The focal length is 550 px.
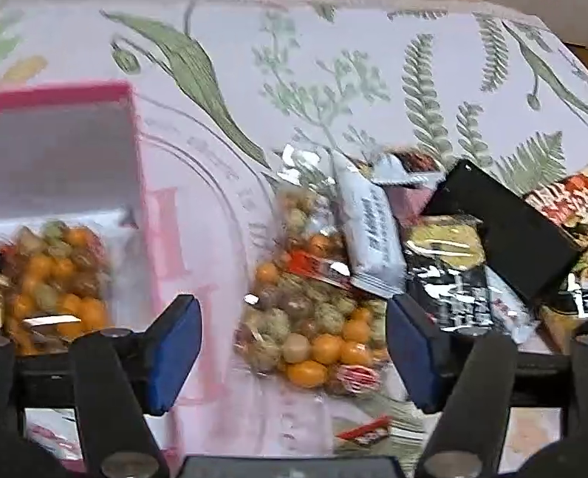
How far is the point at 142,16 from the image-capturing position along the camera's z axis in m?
0.524

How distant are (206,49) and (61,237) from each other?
0.854 feet

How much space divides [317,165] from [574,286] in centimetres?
21.0

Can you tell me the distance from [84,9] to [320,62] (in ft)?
0.845

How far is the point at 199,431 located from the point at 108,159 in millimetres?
168

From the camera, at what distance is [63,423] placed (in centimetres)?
24.6

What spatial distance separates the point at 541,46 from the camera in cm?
63.5

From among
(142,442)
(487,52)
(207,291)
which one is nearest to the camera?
(142,442)

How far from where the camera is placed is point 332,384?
302 millimetres

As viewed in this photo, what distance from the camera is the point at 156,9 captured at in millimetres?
537

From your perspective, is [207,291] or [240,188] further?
[240,188]

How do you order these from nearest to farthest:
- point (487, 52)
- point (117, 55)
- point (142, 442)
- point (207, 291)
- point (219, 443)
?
point (142, 442) < point (219, 443) < point (207, 291) < point (117, 55) < point (487, 52)

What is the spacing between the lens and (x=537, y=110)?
20.93 inches

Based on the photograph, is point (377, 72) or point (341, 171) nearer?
point (341, 171)

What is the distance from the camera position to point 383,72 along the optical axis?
0.524 metres

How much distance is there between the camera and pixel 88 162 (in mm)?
318

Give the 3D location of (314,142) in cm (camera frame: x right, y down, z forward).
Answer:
(1.6, -7.8, 44.0)

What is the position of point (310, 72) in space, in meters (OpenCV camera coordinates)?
(0.016, -0.155, 0.502)

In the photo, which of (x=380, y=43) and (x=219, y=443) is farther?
(x=380, y=43)

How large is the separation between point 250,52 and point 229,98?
0.078 meters

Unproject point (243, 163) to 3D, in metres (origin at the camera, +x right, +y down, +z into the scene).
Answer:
(-0.038, -0.056, 0.411)

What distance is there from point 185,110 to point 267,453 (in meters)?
0.282

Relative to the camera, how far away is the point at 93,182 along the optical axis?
0.333 meters
